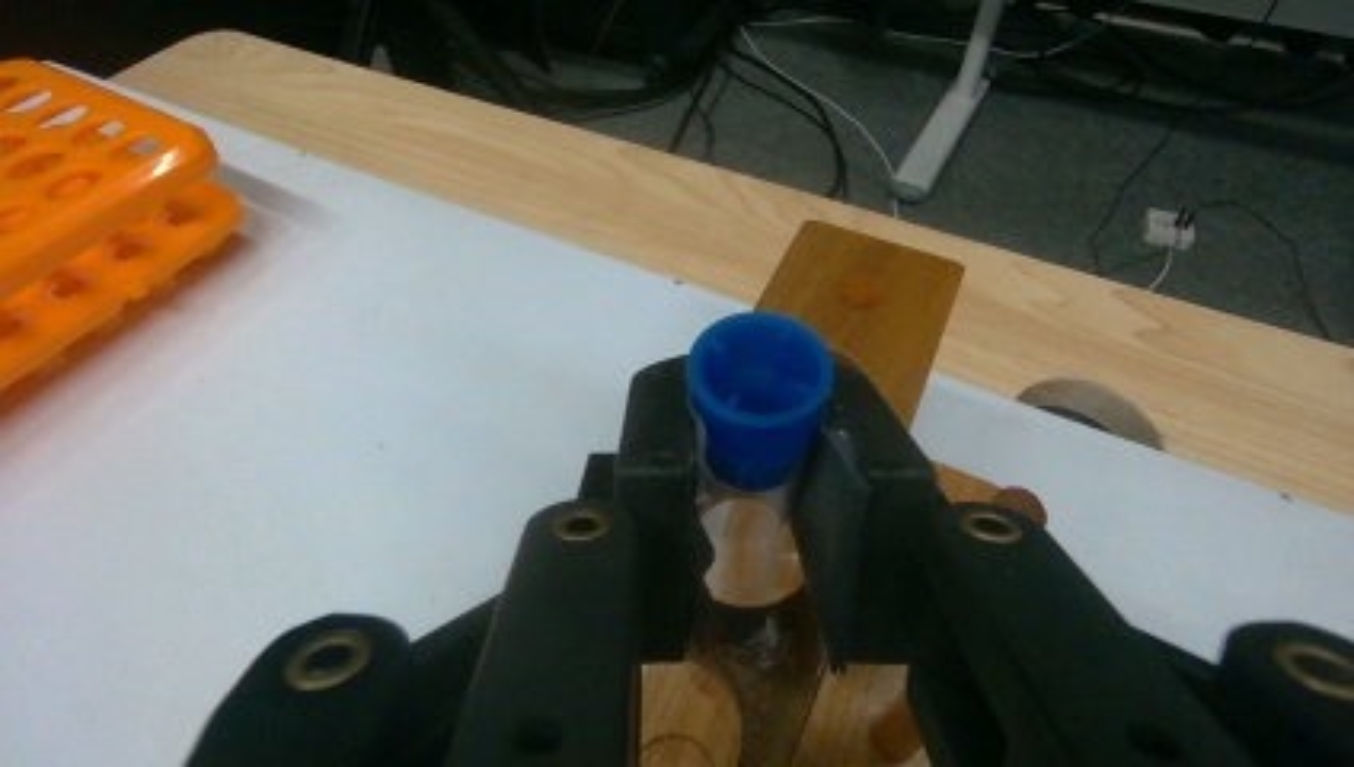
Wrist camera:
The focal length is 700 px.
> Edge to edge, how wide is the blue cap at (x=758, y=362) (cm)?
About 1.3 cm.
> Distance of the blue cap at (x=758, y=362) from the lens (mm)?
About 72 mm.
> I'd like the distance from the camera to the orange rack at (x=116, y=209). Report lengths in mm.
About 231 mm.
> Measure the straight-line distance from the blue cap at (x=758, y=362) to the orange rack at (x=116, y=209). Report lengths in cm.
About 25.8 cm.
